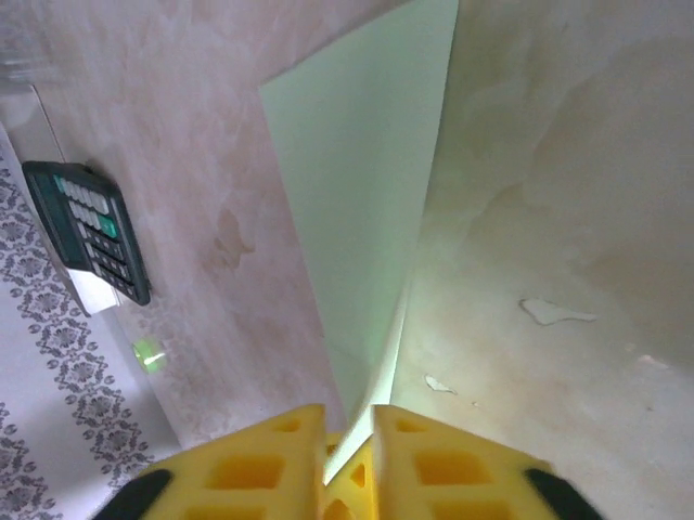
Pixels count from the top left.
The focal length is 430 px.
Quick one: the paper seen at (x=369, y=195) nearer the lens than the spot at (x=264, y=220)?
Yes
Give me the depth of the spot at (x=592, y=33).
Around 72 millimetres
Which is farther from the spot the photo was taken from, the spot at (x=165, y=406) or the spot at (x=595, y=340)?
The spot at (x=165, y=406)
